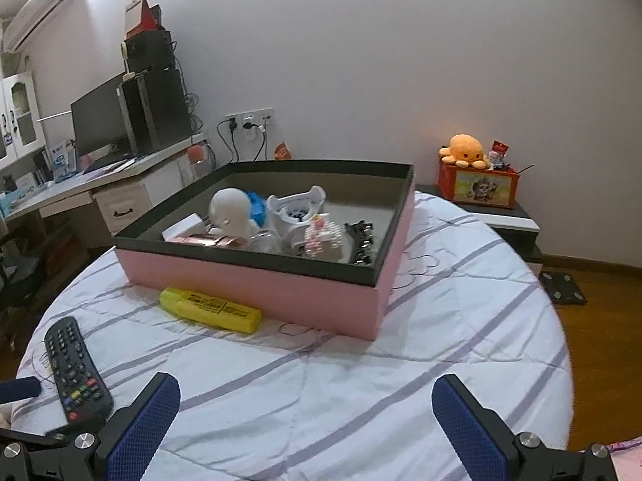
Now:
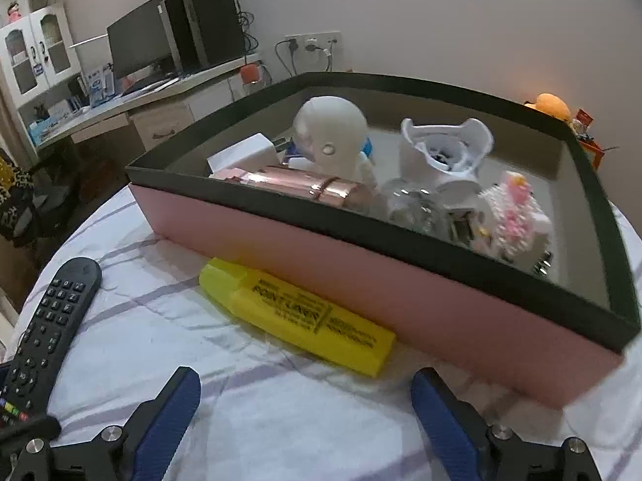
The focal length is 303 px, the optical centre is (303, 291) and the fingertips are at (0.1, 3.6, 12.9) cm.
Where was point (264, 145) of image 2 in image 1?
[196, 221]
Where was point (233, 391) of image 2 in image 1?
[178, 349]
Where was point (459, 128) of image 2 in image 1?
[308, 193]
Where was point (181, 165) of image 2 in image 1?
[146, 235]
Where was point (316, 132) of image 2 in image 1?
[219, 211]
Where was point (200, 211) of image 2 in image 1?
[158, 260]
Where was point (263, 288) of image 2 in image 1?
[193, 298]
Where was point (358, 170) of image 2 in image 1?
[249, 230]
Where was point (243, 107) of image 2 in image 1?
[183, 195]
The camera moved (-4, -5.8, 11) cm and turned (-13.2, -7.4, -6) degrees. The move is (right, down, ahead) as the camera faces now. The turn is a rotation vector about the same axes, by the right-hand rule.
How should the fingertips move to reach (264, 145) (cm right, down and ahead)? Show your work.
Same point in image 1: (196, 221)
Lens distortion: too large to triangulate
Depth ≈ 20.1 cm
Right of the camera ≈ -2.8 cm
Down from the camera ≈ -10.6 cm
Offset = (right, down, depth) − fingertips = (-2.8, -10.6, 20.1) − (0.1, 3.6, 12.9) = (-2.9, -14.2, 7.2) cm
Between the fingers? no
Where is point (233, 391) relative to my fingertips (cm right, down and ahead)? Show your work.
Same point in image 1: (178, 349)
Lens distortion: small
Corrected for the turn = (178, 349) rotated by (13.2, 7.4, 6) degrees = (222, 267)
Disparity in y = 267 − 391 = -124 px
Pixels from centre = 267 − 291 = -24 px
Depth = (focal length × move down − pixels from centre × move ahead) / disparity = (303 × (-5.8) − (-24) × 11) / (-124) = (-1757.4 − (-264)) / (-124) = -1493.4 / (-124) = 12.0 cm
Right of the camera ≈ -2.9 cm
Down from the camera ≈ 4.2 cm
Offset = (right, down, depth) − fingertips = (-2.9, 4.2, 12.0) − (0.1, 3.6, 12.9) = (-3.0, 0.6, -0.9) cm
Between the fingers? maybe
